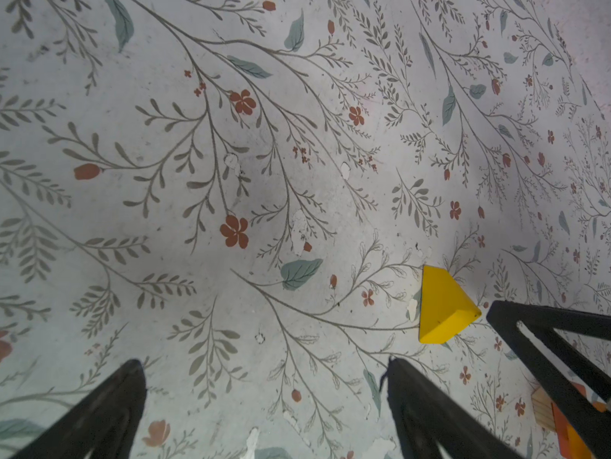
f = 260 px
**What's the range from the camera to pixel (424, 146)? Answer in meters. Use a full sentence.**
Pixel (424, 146) lies at roughly 0.242m from the camera.

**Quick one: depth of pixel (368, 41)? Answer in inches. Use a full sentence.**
The distance between the lens and pixel (368, 41) is 8.5in.

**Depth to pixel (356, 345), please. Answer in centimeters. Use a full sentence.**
Looking through the camera, pixel (356, 345) is about 19.1cm away.

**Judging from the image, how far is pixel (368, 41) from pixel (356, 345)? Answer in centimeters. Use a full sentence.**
distance from pixel (368, 41) to pixel (356, 345) is roughly 22.1cm

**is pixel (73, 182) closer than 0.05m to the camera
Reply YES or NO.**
NO

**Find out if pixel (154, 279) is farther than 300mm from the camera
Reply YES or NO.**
NO

